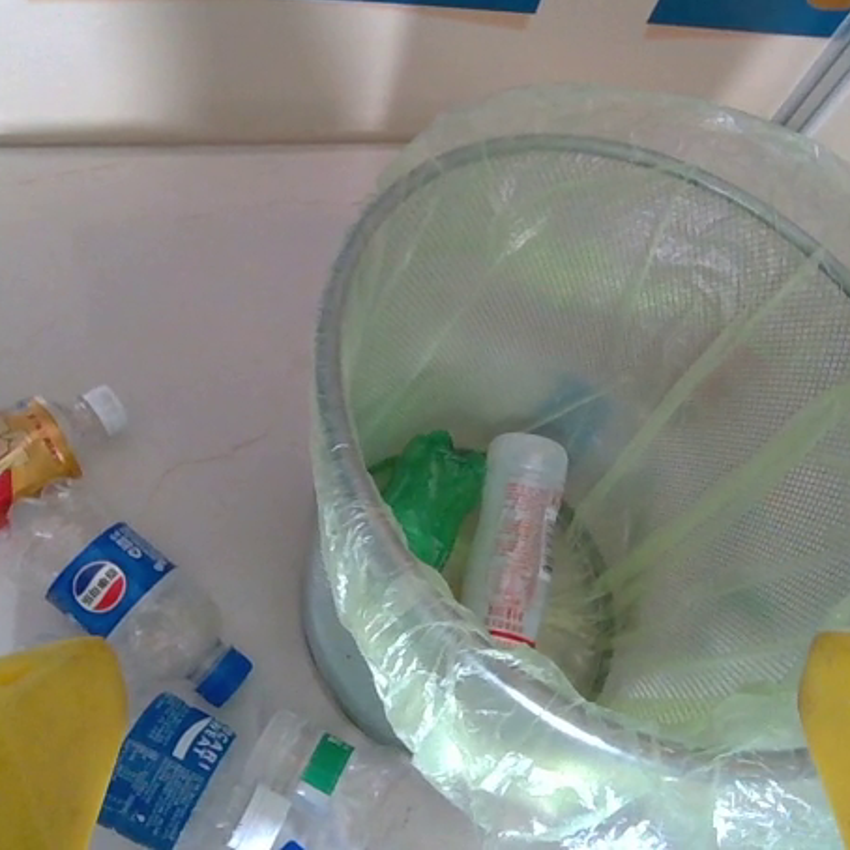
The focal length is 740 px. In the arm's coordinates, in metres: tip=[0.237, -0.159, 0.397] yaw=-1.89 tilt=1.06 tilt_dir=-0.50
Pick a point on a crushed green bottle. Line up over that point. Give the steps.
Crushed green bottle: at (433, 483)
Where the gripper would land: (262, 830)
Gap right in the picture ≈ 0.083 m
Gap up in the picture ≈ 0.197 m
Picture right, in the arm's axes = (cos(yaw), sin(yaw)) = (cos(-1.89), sin(-1.89)) = (-0.314, -0.949)
Picture up, in the arm's axes = (-sin(yaw), cos(yaw)) = (0.949, -0.314)
Move = gap right × picture right + gap up × picture up = 0.083 × (-0.314, -0.949) + 0.197 × (0.949, -0.314) = (0.161, -0.141) m
New position = tip + move = (0.237, -0.159) + (0.161, -0.141) = (0.398, -0.300) m
Length of the move = √(0.161² + (-0.141)²) = 0.214 m
Lined up already (within 0.02 m)? 0.214 ≥ 0.02, so no
